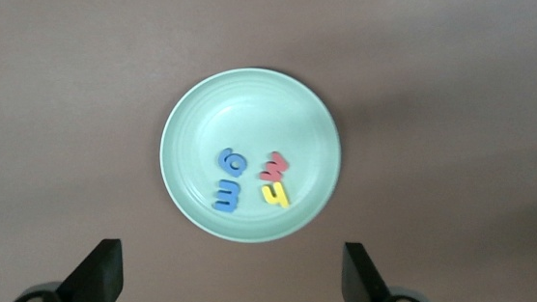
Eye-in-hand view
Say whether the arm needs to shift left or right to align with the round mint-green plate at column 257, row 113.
right
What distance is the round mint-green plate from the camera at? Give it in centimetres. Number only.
42.5
